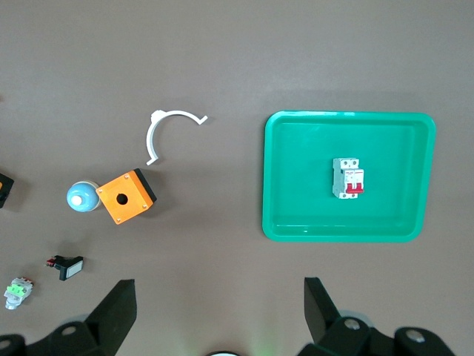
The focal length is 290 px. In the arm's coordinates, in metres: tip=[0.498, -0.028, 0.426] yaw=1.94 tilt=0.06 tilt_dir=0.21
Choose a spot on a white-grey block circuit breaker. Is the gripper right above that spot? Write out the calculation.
White-grey block circuit breaker: pixel (348, 183)
Where the gripper would land: (233, 171)
Gap right in the image ≈ 0.211 m
Gap up in the image ≈ -0.016 m
Image right, in the arm's axes = (cos(yaw), sin(yaw)) = (cos(1.94), sin(1.94)) = (-0.361, 0.933)
Image up, in the arm's axes = (-sin(yaw), cos(yaw)) = (-0.933, -0.361)
Move = gap right * image right + gap up * image up = 0.211 * (-0.361, 0.933) + (-0.016) * (-0.933, -0.361) = (-0.061, 0.203) m
New position = tip + move = (0.498, -0.028) + (-0.061, 0.203) = (0.437, 0.175) m
Length of the move = sqrt((-0.061)^2 + 0.203^2) = 0.212 m
Lined up (within 0.02 m)? 0.212 >= 0.02, so no
